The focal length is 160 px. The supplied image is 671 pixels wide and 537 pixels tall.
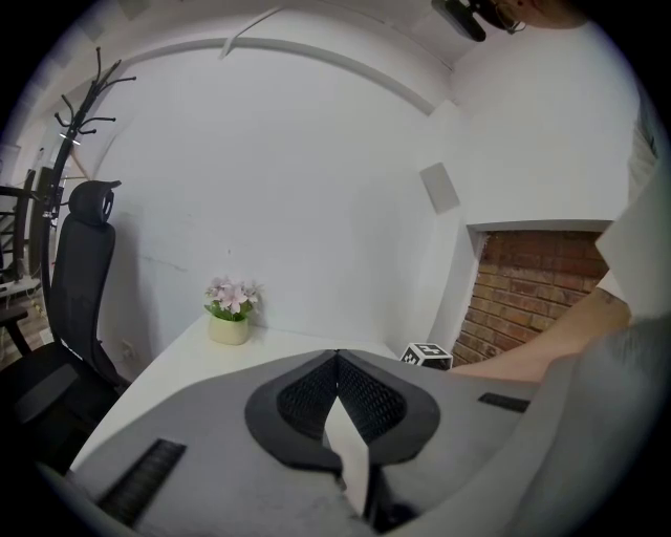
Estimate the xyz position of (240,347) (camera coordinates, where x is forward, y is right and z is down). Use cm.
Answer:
(41.8, -30.1, 24.6)

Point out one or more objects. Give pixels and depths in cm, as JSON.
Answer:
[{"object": "wall", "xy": [283, 267], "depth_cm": 58.7}]

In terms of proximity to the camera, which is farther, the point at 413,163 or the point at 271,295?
the point at 413,163

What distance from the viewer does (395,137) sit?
652 mm

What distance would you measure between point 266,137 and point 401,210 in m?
0.671

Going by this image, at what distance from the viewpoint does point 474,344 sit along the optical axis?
56.7 cm

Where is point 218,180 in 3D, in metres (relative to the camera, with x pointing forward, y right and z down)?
(0.481, -0.461, -0.342)

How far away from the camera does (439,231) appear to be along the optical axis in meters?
0.715

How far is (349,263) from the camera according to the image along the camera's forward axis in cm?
65.6

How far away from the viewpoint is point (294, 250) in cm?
59.0

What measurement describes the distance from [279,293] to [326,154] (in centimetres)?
60.3

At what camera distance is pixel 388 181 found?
0.665m

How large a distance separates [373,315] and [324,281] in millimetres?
288

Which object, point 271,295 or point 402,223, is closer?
point 271,295

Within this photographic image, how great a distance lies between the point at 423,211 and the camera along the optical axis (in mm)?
733

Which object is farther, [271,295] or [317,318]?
[317,318]

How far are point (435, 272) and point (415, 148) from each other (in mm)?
677

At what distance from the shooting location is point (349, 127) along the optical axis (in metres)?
0.588
